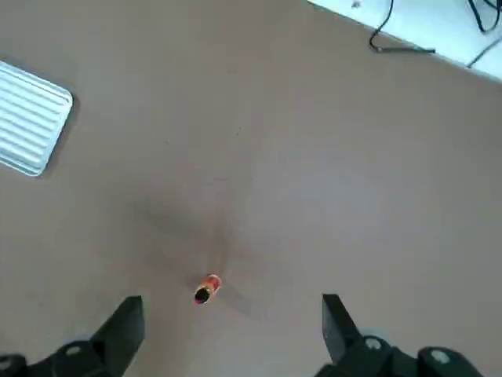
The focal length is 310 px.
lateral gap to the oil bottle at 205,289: 7.2 centimetres left.
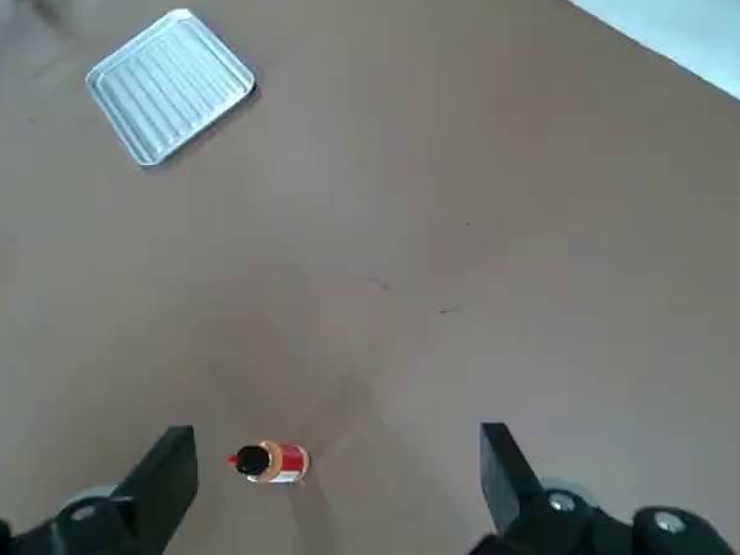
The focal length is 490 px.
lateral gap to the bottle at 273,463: 6.9 centimetres left.
